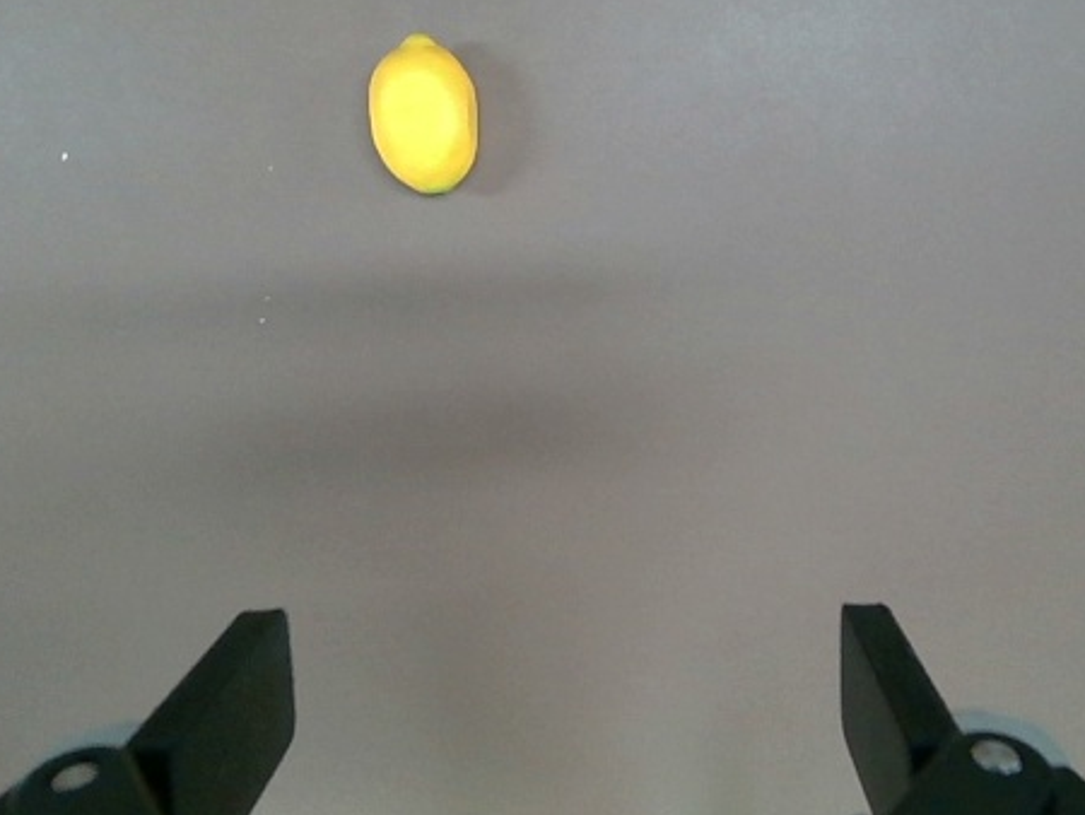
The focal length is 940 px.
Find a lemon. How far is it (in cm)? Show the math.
Pixel: (420, 85)
Endpoints: (423, 34), (423, 191)
Apparent size = 191 - 34 = 157 px
Real size ≈ 8.9 cm
Distance = focal length * real size / apparent size = 940 * 8.9 / 157 = 53.3 cm
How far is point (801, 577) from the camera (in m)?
0.62
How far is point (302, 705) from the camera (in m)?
0.65
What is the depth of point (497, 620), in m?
0.63
